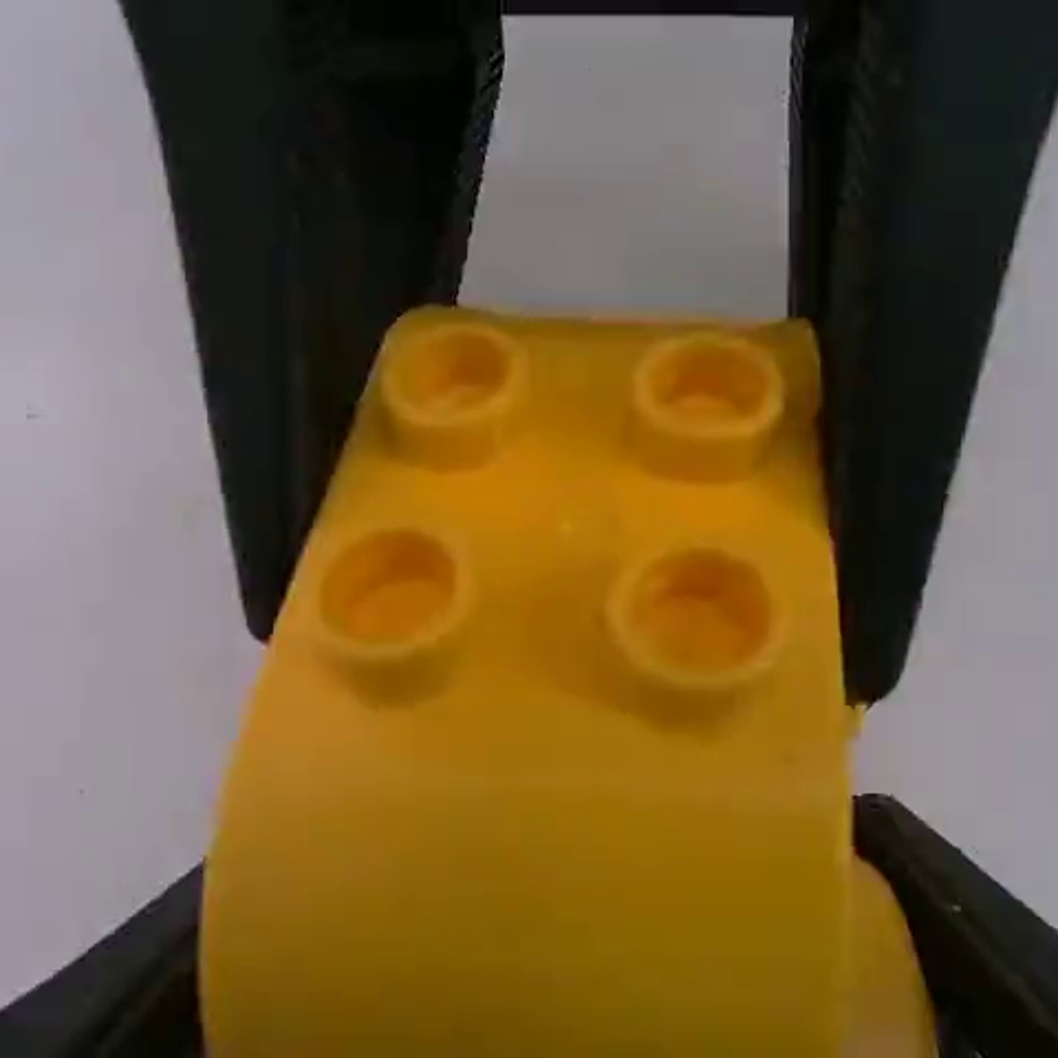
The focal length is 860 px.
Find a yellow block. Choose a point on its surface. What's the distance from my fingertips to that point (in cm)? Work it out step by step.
Where the fingertips would meet: pixel (578, 849), depth ≈ 9.5 cm
Yellow block: pixel (538, 794), depth ≈ 4.7 cm
Ahead = object depth − fingertip depth = 4.7 − 9.5 = -4.8 cm
Right of the fingertips ≈ -0.2 cm
Down from the fingertips ≈ -2.1 cm
Distance = √(ahead² + right² + down²) = √((-4.8)² + (-0.2)² + (-2.1)²) = 5.2 cm
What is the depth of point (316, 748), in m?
0.048
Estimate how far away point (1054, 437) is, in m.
0.133
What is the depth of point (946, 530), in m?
0.125
